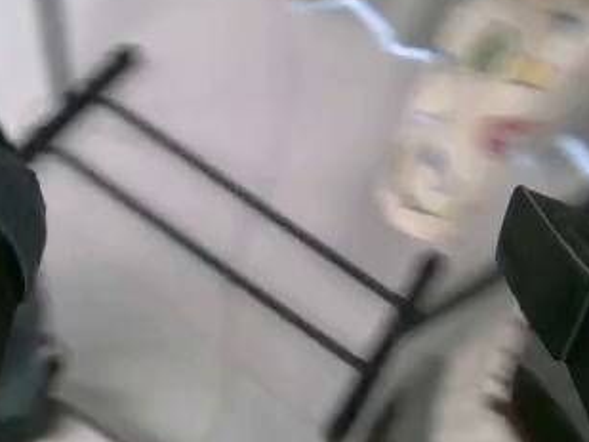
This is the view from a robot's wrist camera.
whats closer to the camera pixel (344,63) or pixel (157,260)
Pixel (157,260).
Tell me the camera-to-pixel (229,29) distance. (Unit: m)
1.289 meters.
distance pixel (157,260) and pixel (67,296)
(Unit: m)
0.162 meters.
